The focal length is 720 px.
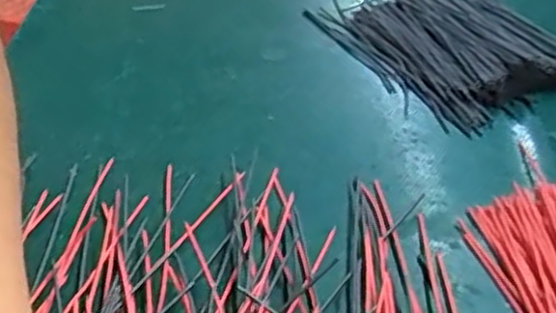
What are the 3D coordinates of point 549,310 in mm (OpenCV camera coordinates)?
(98, 56, 262)

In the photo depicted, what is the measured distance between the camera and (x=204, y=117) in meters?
0.37

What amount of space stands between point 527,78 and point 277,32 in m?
0.16

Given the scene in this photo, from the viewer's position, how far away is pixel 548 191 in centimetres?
31.5

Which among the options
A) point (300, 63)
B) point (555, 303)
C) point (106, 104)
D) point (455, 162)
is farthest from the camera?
point (300, 63)

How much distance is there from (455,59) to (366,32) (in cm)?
7.0

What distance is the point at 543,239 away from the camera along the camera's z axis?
11.46 inches

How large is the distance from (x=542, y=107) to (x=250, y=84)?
158mm

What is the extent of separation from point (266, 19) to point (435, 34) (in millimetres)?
117

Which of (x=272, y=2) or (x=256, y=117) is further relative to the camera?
(x=272, y=2)

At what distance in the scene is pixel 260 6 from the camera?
0.52m

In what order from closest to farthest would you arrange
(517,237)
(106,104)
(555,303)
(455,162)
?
(555,303) < (517,237) < (455,162) < (106,104)

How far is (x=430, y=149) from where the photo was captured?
35.9 cm

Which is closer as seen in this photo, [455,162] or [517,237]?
[517,237]

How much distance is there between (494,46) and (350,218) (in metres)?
0.17

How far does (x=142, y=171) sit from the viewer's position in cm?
33.2

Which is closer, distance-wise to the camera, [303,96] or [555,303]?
[555,303]

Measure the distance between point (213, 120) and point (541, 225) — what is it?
165 mm

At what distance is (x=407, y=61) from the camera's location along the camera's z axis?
42.3cm

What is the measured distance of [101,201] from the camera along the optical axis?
0.31 m

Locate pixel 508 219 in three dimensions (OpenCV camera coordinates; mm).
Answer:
(96, 26, 304)

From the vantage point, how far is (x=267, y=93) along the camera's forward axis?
15.71 inches

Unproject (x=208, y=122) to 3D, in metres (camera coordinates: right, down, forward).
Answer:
(-0.035, -0.017, 0.368)
